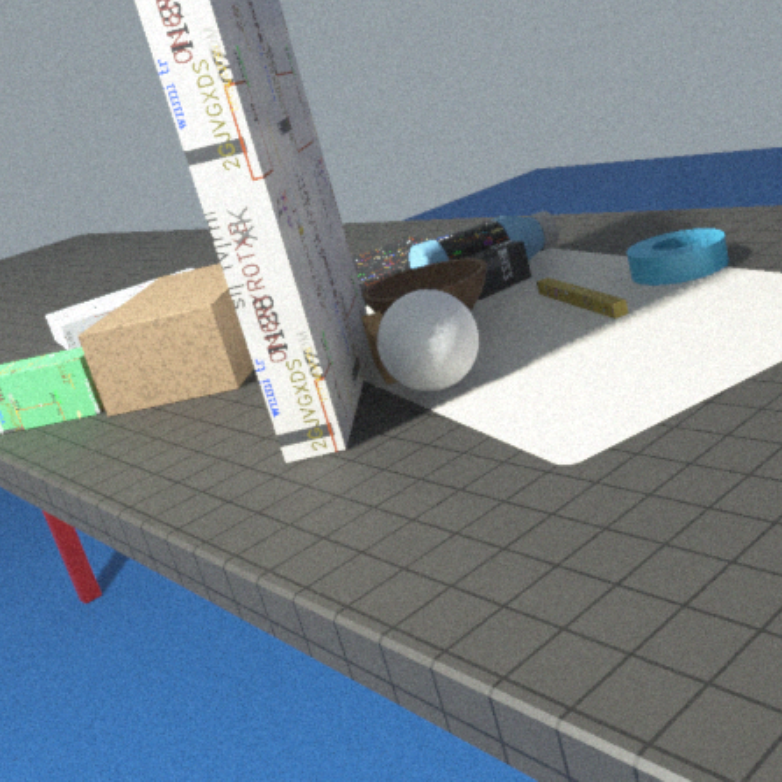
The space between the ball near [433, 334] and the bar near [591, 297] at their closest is 94mm.
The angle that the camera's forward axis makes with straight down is 72°.
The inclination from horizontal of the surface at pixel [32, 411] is 90°.
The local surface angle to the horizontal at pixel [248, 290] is 90°.
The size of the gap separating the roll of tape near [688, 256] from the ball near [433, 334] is 150mm.
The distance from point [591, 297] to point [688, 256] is 71mm.
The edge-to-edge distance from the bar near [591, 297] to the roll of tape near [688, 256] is 39mm.
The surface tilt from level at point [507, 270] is 90°.
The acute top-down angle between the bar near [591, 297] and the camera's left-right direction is 72°.
